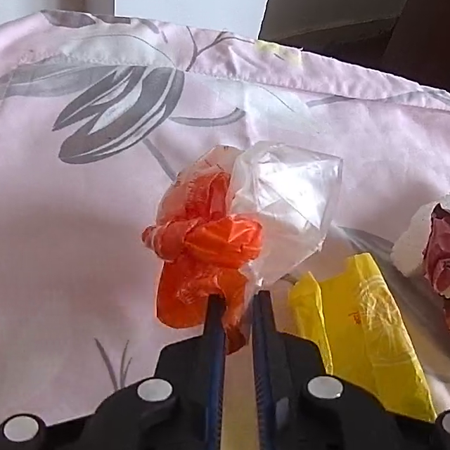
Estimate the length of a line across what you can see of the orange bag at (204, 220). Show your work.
Physical span: about 5.1 cm
Edges: (186, 327), (215, 161)
Apparent span = sqrt((215 - 186)^2 + (327 - 161)^2) = 169 px
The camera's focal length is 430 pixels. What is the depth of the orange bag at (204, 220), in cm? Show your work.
Distance from the camera = focal length * physical span / apparent span = 430 * 5.1 / 169 = 13.0 cm
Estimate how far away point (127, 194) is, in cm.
19.2
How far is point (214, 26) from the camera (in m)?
0.62
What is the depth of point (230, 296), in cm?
12.1
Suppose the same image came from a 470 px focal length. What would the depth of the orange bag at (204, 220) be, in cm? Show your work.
Distance from the camera = focal length * physical span / apparent span = 470 * 5.1 / 169 = 14.2 cm
